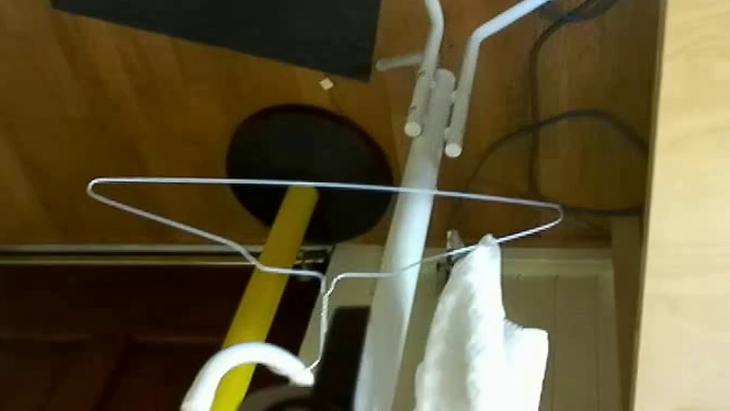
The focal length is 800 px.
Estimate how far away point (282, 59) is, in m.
1.491
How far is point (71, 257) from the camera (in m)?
1.922
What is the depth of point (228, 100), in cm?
157.2
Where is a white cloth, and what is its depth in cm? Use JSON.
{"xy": [487, 353], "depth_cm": 60.7}
